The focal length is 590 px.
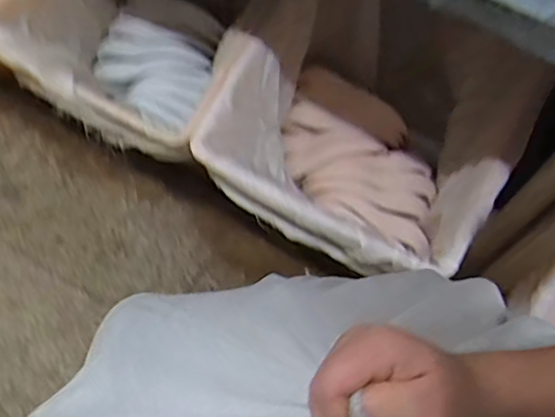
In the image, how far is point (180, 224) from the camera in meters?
1.494

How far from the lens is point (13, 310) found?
4.445 feet

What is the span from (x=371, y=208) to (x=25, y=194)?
0.866 meters

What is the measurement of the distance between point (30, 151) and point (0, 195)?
0.144 metres

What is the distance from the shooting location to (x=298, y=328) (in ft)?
1.607

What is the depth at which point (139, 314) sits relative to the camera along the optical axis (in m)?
0.657

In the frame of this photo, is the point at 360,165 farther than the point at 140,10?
No

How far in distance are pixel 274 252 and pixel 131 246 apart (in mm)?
353

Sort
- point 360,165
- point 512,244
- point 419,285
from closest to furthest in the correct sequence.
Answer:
point 419,285, point 512,244, point 360,165

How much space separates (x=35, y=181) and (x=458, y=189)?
3.471 ft

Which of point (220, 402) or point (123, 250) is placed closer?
point (220, 402)

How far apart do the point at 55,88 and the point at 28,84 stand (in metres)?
0.152

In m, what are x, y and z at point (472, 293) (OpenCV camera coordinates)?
(0.237, 0.103, 0.715)

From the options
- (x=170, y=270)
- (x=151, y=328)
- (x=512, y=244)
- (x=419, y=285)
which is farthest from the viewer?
(x=170, y=270)

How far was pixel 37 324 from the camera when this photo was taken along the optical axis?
4.372 ft

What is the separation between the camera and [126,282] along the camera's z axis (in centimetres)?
138.8

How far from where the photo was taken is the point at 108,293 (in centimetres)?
138.5

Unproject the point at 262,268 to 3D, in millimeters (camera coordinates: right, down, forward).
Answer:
(-36, 143, 1414)

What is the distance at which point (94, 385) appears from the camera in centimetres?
60.6

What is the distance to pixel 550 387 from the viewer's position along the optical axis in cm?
33.8

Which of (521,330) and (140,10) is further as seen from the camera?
(140,10)

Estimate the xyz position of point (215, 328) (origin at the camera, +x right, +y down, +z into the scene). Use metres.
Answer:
(-0.058, 0.111, 0.545)

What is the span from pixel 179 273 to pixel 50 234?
336 millimetres
